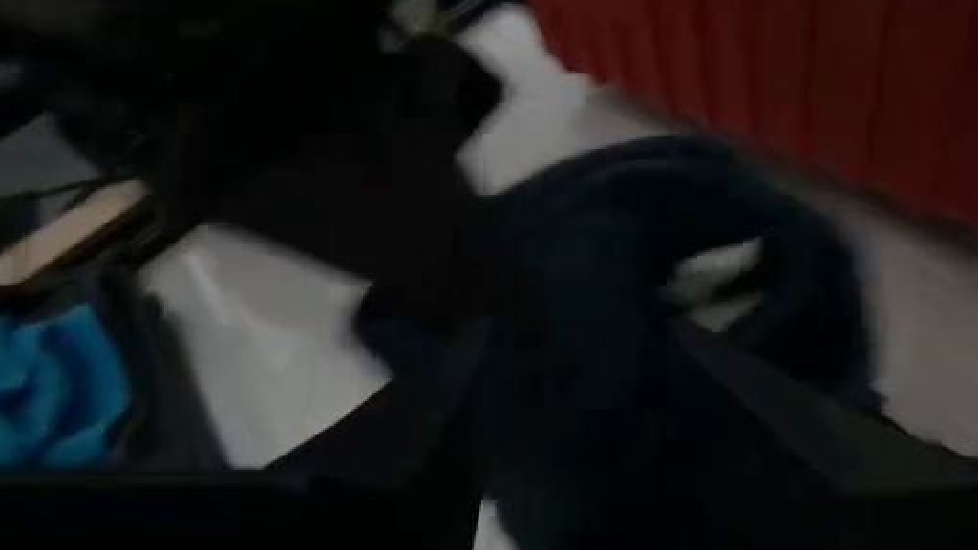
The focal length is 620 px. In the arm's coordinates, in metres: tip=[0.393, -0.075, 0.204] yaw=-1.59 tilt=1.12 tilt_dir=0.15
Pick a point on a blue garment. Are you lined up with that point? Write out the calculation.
Blue garment: at (23, 394)
Where the gripper would land if lowered straight down: (613, 416)
Gap right in the picture ≈ -0.359 m
Gap up in the picture ≈ 0.109 m
Picture right, in the arm's axes = (cos(yaw), sin(yaw)) = (cos(-1.59), sin(-1.59)) = (-0.019, -1.000)
Picture up, in the arm's axes = (-sin(yaw), cos(yaw)) = (1.000, -0.019)
Move = gap right · picture right + gap up · picture up = -0.359 · (-0.019, -1.000) + 0.109 · (1.000, -0.019) = (0.116, 0.357) m
New position = tip + move = (0.393, -0.075) + (0.116, 0.357) = (0.509, 0.282) m
Distance to move = √(0.116² + 0.357²) = 0.375 m
Lined up (within 0.02 m)? 0.375 ≥ 0.02, so no
